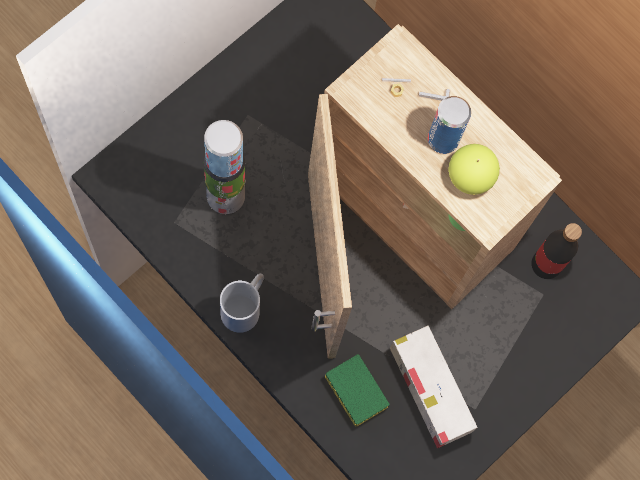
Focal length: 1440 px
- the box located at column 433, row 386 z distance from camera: 2.63 metres
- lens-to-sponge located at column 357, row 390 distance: 2.65 metres
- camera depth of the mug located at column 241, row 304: 2.71 metres
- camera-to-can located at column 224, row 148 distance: 2.44 metres
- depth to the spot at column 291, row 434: 3.61 metres
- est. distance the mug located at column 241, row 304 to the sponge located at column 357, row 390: 0.27 metres
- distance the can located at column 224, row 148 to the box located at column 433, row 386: 0.59 metres
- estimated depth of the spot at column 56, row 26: 2.24 metres
